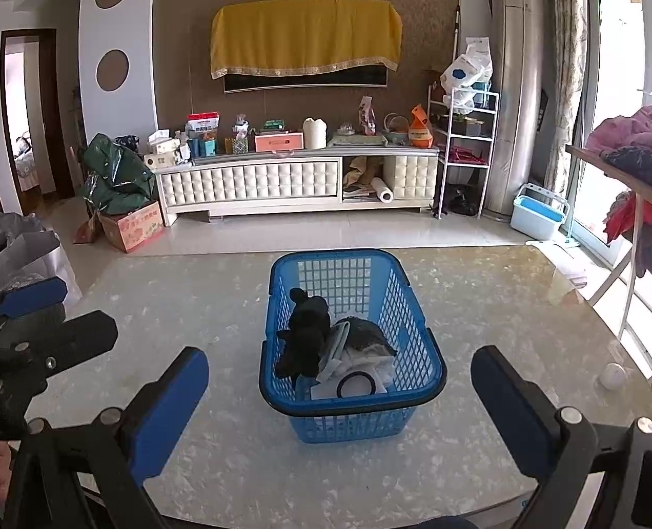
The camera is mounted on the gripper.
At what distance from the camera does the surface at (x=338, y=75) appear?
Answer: The depth is 5.5 ft.
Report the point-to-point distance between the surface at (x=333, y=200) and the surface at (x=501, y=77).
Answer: The distance is about 4.3 ft.
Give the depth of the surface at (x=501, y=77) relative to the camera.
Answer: Estimated at 4.7 ft.
